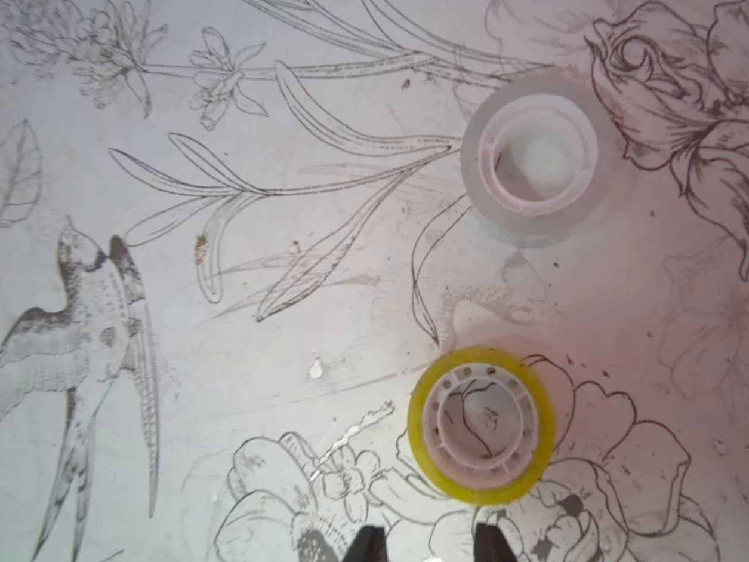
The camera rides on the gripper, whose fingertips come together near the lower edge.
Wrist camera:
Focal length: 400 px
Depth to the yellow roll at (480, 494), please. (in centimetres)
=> 12.2
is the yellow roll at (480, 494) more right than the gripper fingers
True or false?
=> true
